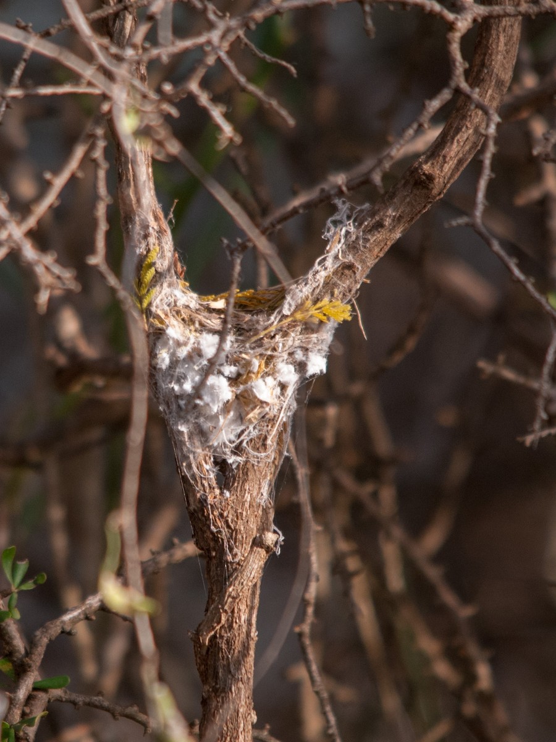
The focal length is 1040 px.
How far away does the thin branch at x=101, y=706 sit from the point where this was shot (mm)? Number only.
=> 332
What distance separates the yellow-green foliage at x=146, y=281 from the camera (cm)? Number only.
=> 33.1
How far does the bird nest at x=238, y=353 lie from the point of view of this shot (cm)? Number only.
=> 33.7
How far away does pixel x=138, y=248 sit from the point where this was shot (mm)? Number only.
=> 328
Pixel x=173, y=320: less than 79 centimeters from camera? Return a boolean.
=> True
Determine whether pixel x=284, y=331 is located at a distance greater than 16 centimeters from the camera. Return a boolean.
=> True
